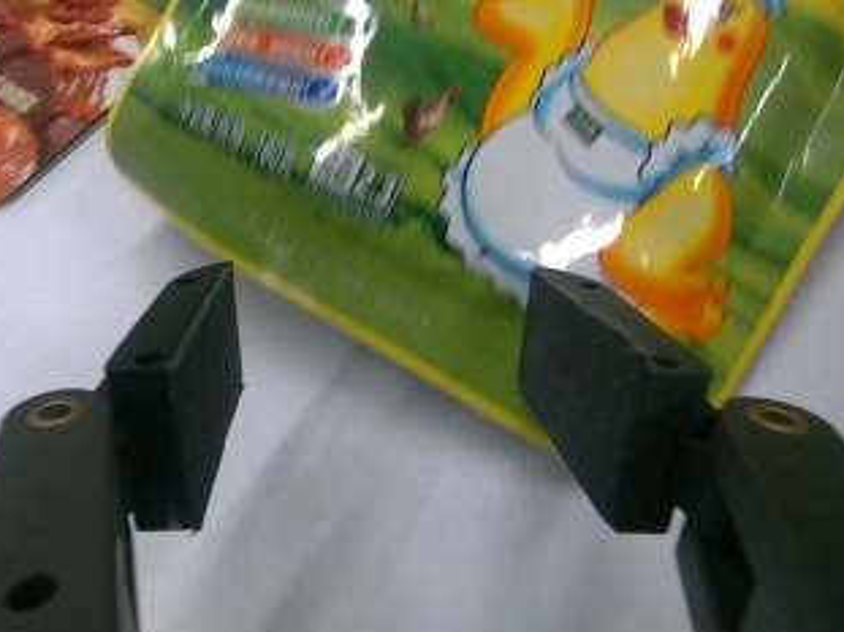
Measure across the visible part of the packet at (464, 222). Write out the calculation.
True size ~ 14.7 cm
Endpoints: (177, 222), (829, 222)
Size in pixels = 829 - 177 = 652 px
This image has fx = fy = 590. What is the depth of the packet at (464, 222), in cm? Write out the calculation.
Depth = focal length * true size / size in pixels = 590 * 14.7 / 652 = 13.3 cm
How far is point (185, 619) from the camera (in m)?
0.12
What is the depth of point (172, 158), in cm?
14.2
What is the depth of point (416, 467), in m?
0.13
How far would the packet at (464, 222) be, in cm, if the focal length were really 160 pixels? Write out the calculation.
Depth = focal length * true size / size in pixels = 160 * 14.7 / 652 = 3.6 cm
